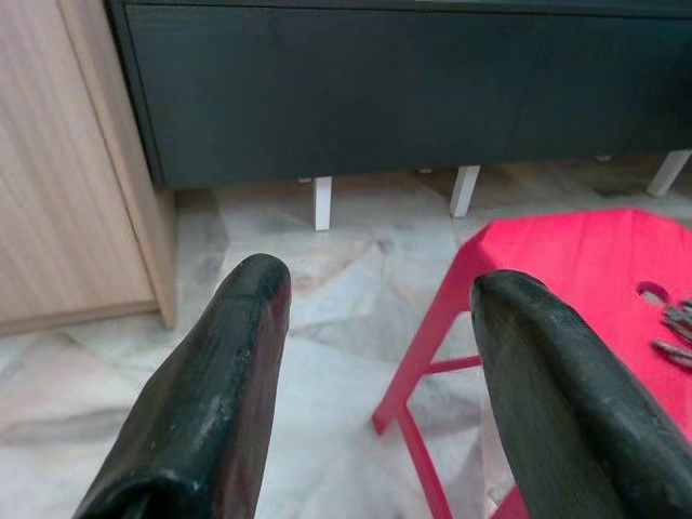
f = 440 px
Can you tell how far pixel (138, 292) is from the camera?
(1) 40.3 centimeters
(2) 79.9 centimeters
2
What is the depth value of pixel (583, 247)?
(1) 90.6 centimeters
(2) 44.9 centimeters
2
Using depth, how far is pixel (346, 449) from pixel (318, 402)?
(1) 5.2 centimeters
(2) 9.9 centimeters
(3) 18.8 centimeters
2
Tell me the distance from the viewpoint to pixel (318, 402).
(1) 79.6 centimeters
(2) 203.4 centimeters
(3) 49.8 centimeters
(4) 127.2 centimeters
1
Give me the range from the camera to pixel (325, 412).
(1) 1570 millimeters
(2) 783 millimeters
2
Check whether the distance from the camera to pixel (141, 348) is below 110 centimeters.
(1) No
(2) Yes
2
